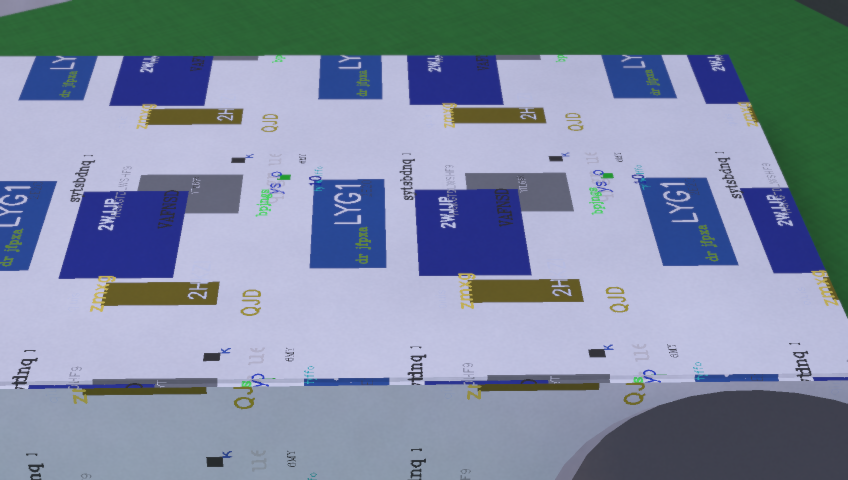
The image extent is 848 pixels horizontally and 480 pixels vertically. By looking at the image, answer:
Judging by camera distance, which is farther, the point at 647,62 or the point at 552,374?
the point at 647,62

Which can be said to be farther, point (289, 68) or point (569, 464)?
point (289, 68)

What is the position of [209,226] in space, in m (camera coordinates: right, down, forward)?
(-0.046, -0.003, 0.324)

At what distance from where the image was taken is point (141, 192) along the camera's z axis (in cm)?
33.5

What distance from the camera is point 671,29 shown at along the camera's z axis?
485 mm

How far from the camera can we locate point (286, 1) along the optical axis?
19.62 inches

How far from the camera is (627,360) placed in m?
0.287

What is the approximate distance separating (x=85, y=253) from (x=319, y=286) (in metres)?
0.051

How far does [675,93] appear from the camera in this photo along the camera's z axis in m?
0.378

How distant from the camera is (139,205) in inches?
13.01

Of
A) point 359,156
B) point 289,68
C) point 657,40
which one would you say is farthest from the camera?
point 657,40

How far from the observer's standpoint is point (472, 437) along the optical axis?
28.9 cm

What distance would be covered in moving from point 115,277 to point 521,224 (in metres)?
0.087

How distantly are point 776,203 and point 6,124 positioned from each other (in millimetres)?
181

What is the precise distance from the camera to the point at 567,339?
29.2 centimetres

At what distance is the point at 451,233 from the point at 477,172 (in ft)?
0.086

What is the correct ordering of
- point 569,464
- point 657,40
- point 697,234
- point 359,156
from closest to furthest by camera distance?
point 569,464
point 697,234
point 359,156
point 657,40

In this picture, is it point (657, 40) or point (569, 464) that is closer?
point (569, 464)

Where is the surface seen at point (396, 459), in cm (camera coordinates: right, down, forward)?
(-0.5, 4.3, 29.2)

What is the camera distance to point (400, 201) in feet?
1.094

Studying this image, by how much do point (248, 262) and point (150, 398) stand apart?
4.3 cm

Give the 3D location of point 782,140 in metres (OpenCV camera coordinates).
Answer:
(0.101, -0.028, 0.426)

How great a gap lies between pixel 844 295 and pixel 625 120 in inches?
2.66
